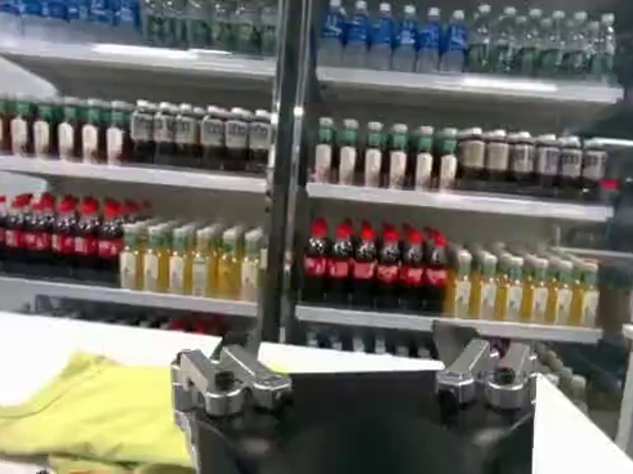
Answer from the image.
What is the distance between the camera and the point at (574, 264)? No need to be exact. Close to 1.2 m.
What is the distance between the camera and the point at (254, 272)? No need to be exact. Close to 1.3 m.
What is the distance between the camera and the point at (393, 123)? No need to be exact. Close to 1.5 m.
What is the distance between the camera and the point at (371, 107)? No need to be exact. Close to 1.4 m.
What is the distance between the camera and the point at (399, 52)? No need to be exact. Close to 1.3 m.
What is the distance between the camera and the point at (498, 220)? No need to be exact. Close to 1.5 m.
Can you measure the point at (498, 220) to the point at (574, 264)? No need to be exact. Just about 0.4 m.
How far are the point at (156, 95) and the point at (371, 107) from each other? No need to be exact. Close to 0.8 m.
